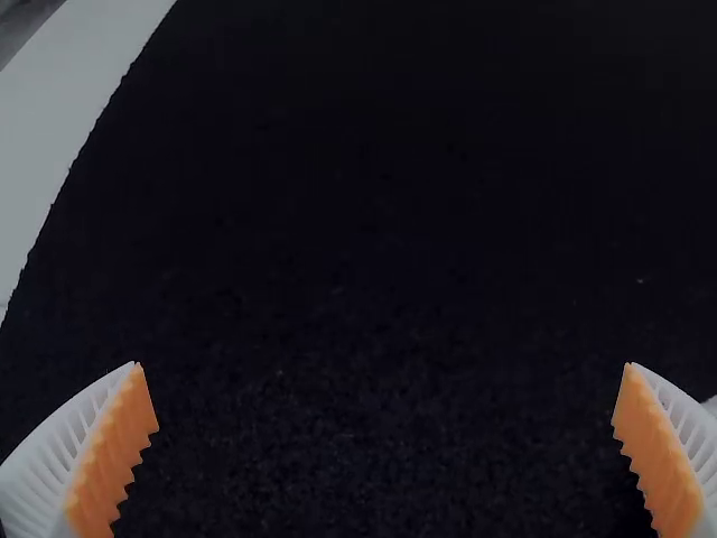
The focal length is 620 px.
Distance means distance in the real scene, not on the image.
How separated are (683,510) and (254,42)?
46.2cm

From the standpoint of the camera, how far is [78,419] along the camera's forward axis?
0.100 metres

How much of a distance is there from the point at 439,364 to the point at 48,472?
18.1 cm

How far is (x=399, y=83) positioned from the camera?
1.310 ft

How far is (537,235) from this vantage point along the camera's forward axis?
0.301 m

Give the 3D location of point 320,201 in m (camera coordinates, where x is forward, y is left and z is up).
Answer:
(0.315, 0.036, 0.041)

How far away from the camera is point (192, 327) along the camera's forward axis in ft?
0.853

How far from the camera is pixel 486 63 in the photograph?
42.3 centimetres

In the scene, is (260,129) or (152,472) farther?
(260,129)

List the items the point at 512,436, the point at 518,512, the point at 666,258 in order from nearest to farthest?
the point at 518,512 → the point at 512,436 → the point at 666,258

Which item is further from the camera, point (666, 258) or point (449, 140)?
point (449, 140)

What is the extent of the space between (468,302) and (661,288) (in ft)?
0.324

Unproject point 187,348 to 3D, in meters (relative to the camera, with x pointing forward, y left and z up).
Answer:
(0.252, 0.087, -0.029)

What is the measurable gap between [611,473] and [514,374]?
5.9 centimetres

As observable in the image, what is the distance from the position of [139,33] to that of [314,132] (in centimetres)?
28.5

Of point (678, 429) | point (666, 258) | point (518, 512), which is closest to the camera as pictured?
point (678, 429)

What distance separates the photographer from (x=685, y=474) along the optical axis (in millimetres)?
76

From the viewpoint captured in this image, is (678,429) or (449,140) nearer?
(678,429)

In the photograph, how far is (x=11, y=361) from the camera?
9.52 inches

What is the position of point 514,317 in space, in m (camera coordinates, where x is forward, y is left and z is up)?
(0.265, -0.054, -0.016)

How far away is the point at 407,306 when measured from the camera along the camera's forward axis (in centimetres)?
26.9

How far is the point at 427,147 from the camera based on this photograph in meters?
0.348

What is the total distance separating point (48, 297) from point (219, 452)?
13.3cm
